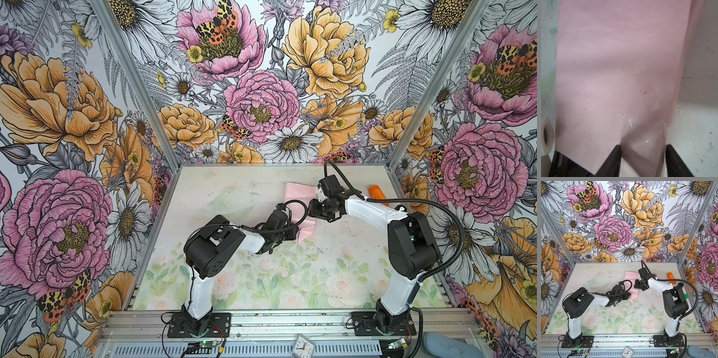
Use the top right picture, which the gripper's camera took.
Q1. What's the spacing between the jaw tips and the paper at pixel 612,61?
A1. about 3 inches

